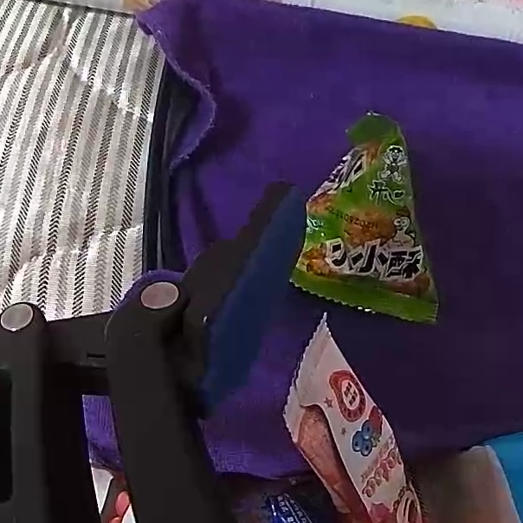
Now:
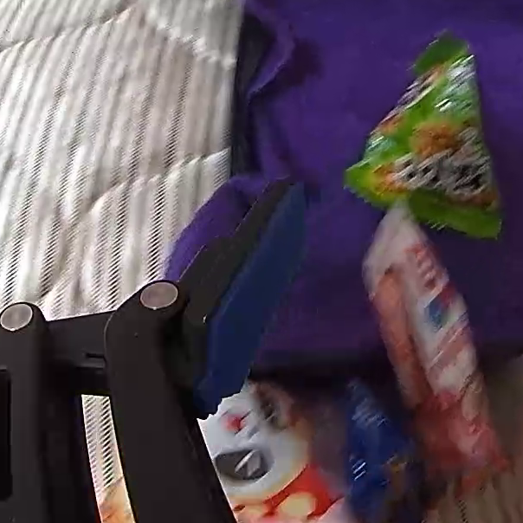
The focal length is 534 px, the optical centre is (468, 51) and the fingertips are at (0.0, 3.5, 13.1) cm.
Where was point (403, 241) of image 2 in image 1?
[328, 368]
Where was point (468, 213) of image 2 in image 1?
[402, 298]
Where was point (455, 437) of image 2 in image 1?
out of view
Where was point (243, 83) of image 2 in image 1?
[165, 151]
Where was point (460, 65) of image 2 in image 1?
[394, 151]
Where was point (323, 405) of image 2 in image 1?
[252, 516]
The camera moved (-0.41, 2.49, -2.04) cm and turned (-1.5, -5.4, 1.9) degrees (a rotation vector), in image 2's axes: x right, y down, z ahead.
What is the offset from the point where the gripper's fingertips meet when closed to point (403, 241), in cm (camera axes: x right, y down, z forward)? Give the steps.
Same point in image 1: (328, 368)
Lens distortion: too large to triangulate
Estimated depth ≈ 13.2 cm
Right of the camera ≈ -1.7 cm
Down from the camera ≈ 4.9 cm
Offset = (right, down, depth) − fingertips = (-1.7, 4.9, 13.2) − (0.0, 3.5, 13.1) = (-1.7, 1.4, 0.1) cm
Between the fingers? maybe
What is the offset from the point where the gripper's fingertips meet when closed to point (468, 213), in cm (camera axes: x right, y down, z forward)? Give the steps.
Same point in image 1: (402, 298)
Lens distortion: too large to triangulate
Estimated depth ≈ 22.1 cm
Right of the camera ≈ 0.0 cm
Down from the camera ≈ 6.9 cm
Offset = (right, down, depth) − fingertips = (0.0, 6.9, 22.1) − (0.0, 3.5, 13.1) = (0.0, 3.4, 9.0) cm
Between the fingers? no
